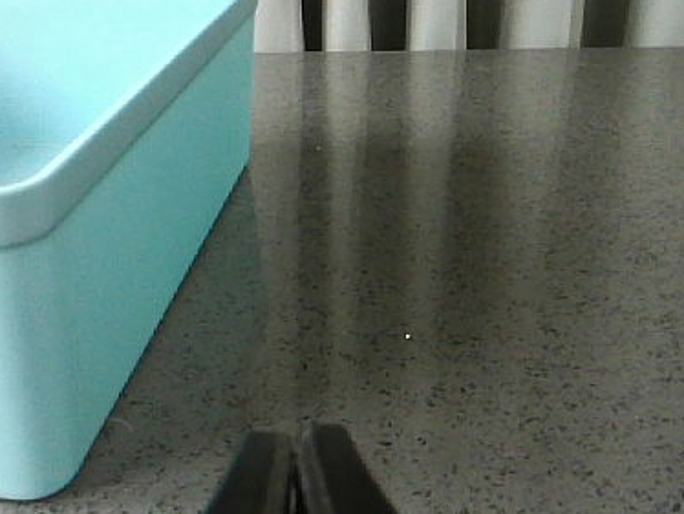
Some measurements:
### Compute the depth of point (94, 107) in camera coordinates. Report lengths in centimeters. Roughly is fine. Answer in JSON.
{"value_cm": 53}

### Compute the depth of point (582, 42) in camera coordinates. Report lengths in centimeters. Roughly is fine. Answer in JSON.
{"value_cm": 77}

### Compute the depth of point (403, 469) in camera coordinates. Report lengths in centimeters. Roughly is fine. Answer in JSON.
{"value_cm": 28}

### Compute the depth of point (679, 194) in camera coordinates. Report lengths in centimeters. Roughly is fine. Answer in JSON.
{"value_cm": 47}

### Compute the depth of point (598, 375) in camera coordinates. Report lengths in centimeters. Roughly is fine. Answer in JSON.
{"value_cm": 32}

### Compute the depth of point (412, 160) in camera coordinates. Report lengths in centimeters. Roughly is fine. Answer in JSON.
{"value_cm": 53}

